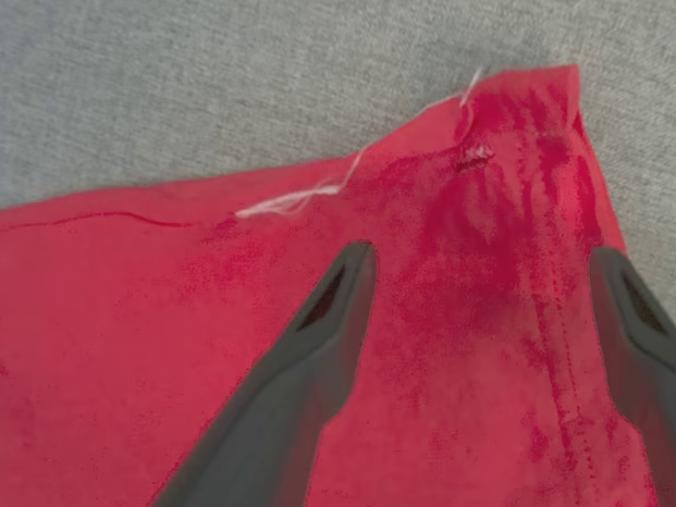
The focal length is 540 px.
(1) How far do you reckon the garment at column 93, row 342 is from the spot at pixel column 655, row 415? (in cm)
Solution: Just about 14.9 centimeters.
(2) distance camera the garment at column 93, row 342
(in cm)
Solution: Roughly 16.9 centimeters from the viewpoint.
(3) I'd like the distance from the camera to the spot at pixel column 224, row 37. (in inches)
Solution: That's 5.5 inches.
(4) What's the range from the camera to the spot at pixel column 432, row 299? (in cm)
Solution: Estimated at 13.6 centimeters.
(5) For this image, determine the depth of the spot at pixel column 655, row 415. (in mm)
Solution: About 69 millimeters.
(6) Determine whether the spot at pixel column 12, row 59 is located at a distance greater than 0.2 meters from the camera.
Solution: No.
